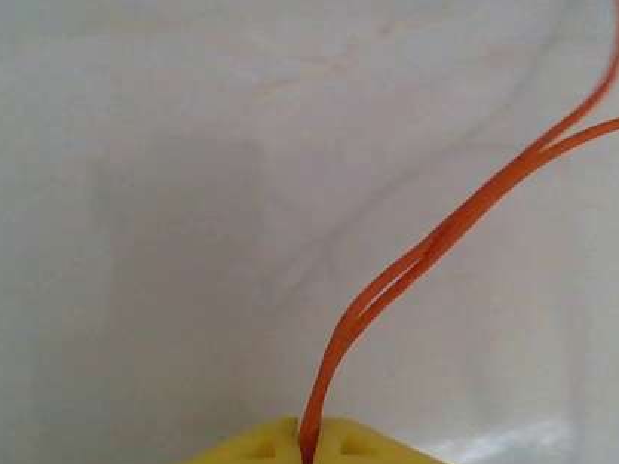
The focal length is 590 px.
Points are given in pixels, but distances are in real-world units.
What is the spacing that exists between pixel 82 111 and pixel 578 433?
0.383 ft

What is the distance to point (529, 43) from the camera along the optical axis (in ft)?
0.38

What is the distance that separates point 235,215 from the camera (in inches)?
4.12

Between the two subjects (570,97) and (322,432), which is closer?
(322,432)

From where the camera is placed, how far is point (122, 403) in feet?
0.34

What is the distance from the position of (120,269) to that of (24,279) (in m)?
0.02

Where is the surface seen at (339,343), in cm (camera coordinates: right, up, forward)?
(0.6, -2.1, 11.0)

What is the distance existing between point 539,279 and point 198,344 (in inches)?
2.71

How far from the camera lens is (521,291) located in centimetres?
11.8

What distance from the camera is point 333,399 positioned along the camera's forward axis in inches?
4.36

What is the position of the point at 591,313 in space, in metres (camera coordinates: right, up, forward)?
(0.059, -0.017, 0.122)

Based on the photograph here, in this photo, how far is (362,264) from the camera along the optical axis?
0.11 metres

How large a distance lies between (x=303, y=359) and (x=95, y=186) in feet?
0.16

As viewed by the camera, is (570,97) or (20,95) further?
(570,97)

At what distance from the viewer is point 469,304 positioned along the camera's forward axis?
116 millimetres

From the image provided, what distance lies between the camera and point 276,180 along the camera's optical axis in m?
0.11

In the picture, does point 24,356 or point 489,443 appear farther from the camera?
point 489,443

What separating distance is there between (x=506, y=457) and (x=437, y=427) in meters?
0.02

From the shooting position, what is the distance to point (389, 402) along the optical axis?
0.11 metres

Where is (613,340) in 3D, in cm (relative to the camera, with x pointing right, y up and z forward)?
(6.4, -2.3, 12.3)
